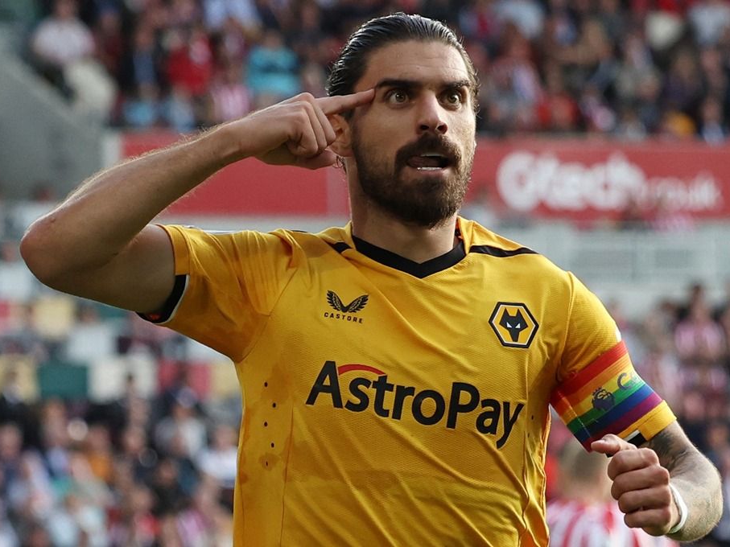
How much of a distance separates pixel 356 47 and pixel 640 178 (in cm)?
1635

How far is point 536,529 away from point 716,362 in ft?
41.6

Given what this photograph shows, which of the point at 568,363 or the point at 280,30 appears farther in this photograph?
the point at 280,30

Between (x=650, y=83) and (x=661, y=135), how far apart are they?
0.77m

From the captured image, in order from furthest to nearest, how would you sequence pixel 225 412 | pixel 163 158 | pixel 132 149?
1. pixel 132 149
2. pixel 225 412
3. pixel 163 158

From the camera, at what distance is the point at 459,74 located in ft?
12.6

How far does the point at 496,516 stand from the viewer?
12.0 ft

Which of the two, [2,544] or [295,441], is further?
[2,544]

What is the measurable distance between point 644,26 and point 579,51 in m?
1.50

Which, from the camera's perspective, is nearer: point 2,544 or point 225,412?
point 2,544

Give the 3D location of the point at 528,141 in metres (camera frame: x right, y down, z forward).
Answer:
(1.93, -1.56, 19.46)

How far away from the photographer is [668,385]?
592 inches

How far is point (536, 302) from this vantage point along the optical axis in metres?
3.79

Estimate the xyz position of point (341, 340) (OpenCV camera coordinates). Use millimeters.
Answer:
(-52, 151, 3699)

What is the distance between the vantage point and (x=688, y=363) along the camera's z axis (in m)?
15.9

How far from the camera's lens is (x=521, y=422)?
370 cm

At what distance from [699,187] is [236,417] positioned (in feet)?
28.0

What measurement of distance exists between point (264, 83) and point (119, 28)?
5.88ft

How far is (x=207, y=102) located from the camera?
59.2 ft

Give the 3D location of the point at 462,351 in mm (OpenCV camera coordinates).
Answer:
(218, 175, 3685)

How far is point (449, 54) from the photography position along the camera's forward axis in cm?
386

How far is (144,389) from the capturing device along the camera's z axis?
1393cm

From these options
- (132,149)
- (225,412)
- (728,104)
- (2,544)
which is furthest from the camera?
(728,104)
